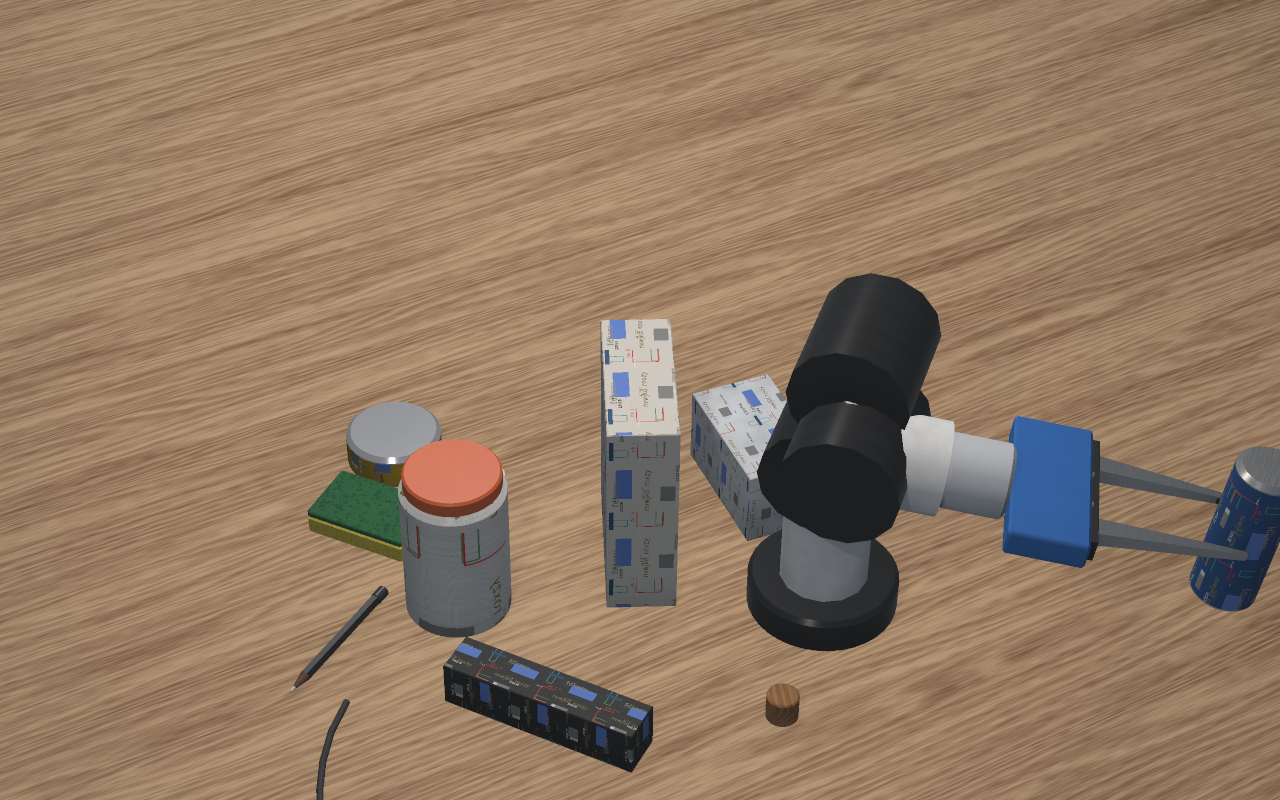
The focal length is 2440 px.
Operator: In this photo, does the cylinder at (782, 705) lie less than 1 metre from the point the shot was taken from?
Robot: No
Operator: Need to know the nearer one: the surface at (927, 384) or the box at (639, 462).
Robot: box at (639, 462)
Operator: Distance of the sponge at (359, 515) from the lens? [metres]
Robot: 2.11
Operator: What's the depth to the jar at (455, 538)? [metres]
Robot: 1.95
Operator: Pick the farther one: the surface at (263, 27) or the surface at (489, 593).
Robot: surface at (263, 27)
Operator: From this vantage point, how far off is the surface at (458, 666)? [metres]
Robot: 1.95
Operator: whats closer to the camera the surface at (1242, 168) or the surface at (913, 502)
Robot: surface at (913, 502)
Operator: Looking at this photo, what's the depth of the surface at (314, 698)? [metres]
Robot: 1.98
